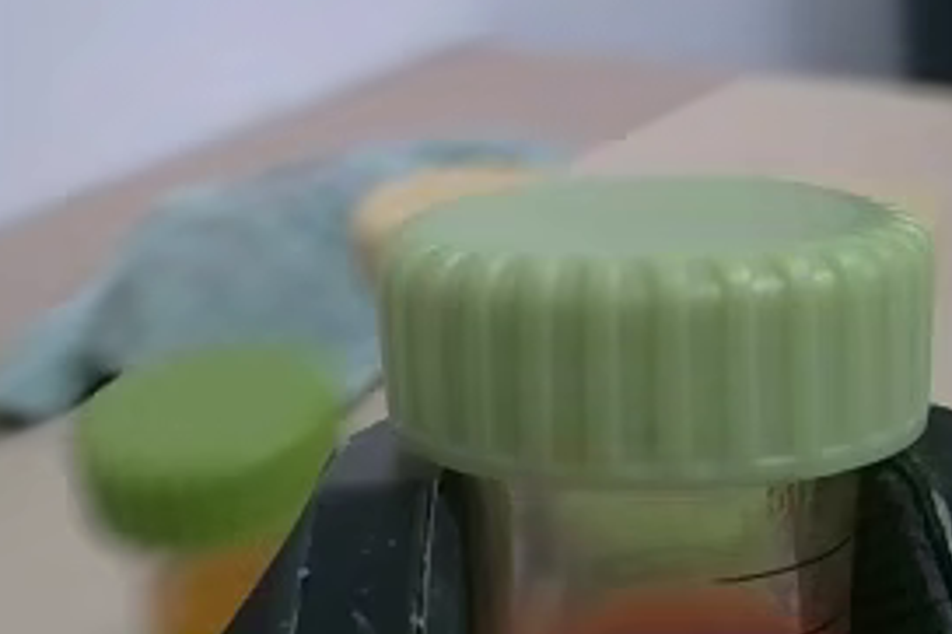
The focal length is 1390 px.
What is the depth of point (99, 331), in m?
0.44
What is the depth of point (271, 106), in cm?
74.5
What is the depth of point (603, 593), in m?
0.08
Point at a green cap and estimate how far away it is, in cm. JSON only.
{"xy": [635, 334], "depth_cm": 6.9}
